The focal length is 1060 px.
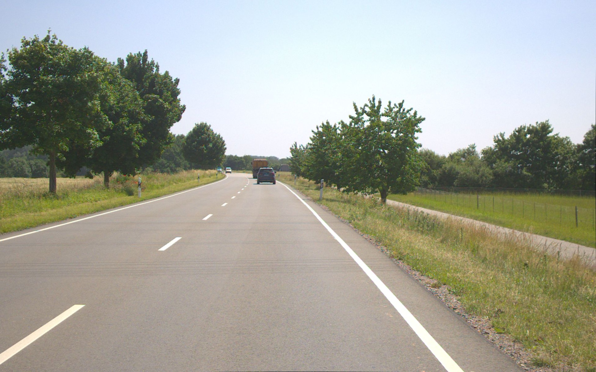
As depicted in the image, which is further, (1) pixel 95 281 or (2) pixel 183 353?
(1) pixel 95 281

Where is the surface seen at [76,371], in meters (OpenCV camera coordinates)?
(-1.66, 1.43, 8.05)

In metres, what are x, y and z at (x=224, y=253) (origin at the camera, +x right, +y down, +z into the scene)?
(-1.28, 1.27, 19.11)

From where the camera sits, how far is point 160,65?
76.1m

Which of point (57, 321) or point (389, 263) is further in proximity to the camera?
point (389, 263)

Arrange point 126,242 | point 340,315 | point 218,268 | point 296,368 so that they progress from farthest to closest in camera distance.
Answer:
point 126,242 → point 218,268 → point 340,315 → point 296,368

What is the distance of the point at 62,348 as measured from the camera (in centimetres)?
896

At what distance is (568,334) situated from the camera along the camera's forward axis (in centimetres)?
1015

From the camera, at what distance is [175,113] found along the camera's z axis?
60.7 metres

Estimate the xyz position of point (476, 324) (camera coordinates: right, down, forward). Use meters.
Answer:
(1.82, 1.42, 10.70)

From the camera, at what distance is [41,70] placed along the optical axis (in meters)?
43.2

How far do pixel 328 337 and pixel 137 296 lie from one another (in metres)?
3.68

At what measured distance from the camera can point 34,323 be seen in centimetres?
1055

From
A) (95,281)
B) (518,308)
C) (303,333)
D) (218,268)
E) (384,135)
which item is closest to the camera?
(303,333)

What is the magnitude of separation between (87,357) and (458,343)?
322 centimetres

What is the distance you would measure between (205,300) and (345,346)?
329 centimetres

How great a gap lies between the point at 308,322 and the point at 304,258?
745 centimetres

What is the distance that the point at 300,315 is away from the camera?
1104cm

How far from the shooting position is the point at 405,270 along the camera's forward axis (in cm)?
1605

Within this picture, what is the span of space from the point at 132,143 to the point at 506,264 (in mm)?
41720

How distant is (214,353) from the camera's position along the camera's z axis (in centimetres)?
883

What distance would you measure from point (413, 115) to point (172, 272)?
38.4 metres

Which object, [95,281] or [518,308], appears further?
[95,281]
